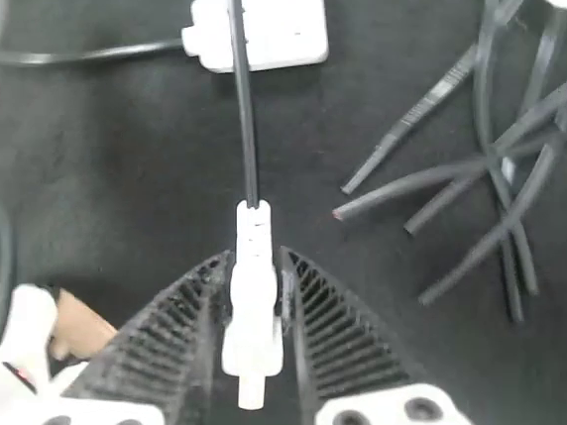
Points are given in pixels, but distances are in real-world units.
From the spot at pixel [376, 238], how far is the spot at pixel [417, 206]? Answer: That's roughly 2.3 centimeters.
How much farther than the spot at pixel [213, 35] is the spot at pixel [455, 363] from the camera? Answer: 3.3 centimeters behind.
What depth would a depth sensor at the camera report for the spot at pixel [512, 422]? Answer: The spot at pixel [512, 422] sits about 21.8 centimeters away.
